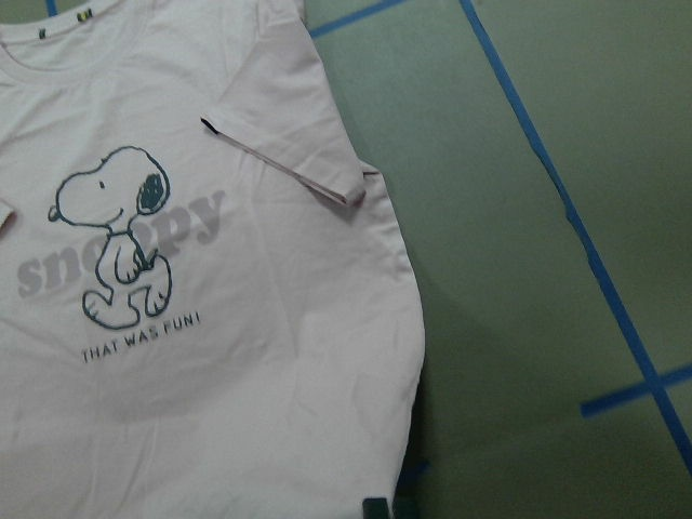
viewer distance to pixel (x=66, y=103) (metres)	0.504
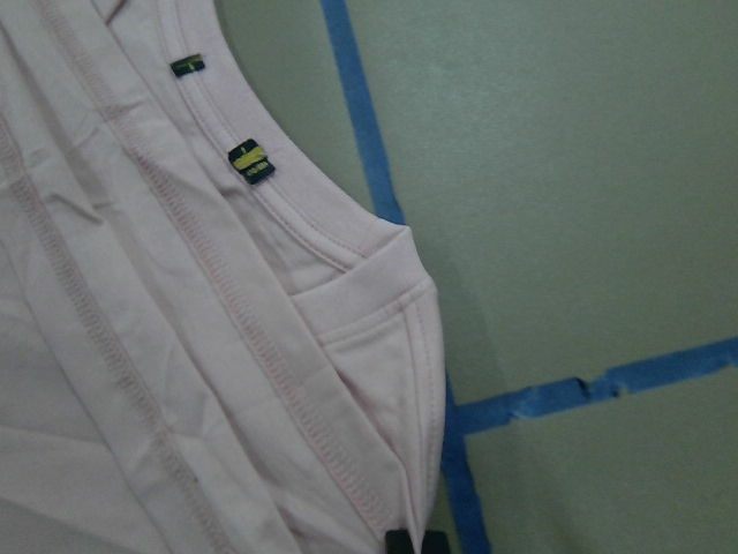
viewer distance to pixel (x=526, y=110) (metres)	0.207
